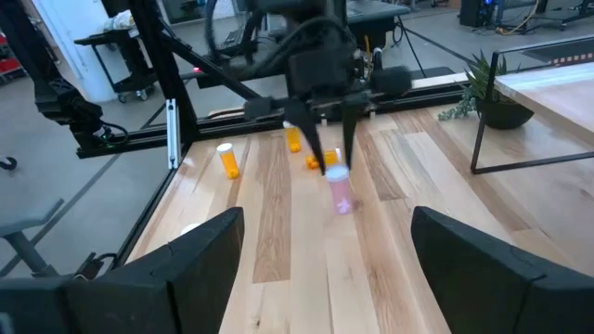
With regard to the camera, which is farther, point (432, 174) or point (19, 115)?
point (19, 115)

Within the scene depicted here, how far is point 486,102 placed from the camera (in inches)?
15.83

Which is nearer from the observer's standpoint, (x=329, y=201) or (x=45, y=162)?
(x=329, y=201)

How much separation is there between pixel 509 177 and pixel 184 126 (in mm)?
637

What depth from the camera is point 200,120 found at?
759 mm

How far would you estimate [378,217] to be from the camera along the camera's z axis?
1.352 feet

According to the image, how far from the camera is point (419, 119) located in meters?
0.63

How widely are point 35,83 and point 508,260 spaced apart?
836mm

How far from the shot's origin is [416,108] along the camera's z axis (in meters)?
0.68

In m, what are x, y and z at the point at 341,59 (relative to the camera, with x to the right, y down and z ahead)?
(0.040, -0.108, 0.297)

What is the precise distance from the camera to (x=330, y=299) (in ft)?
1.05

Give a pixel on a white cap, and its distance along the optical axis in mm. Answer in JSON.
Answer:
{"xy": [337, 172], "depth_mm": 365}

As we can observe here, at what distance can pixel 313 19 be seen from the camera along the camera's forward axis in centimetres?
30.1

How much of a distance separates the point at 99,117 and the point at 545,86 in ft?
2.88

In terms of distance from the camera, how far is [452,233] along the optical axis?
82 millimetres

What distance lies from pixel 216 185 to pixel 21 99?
5665 millimetres

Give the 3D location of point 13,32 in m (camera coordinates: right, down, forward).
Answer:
(-0.544, -0.257, 0.562)

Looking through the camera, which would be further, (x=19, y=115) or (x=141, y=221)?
(x=19, y=115)
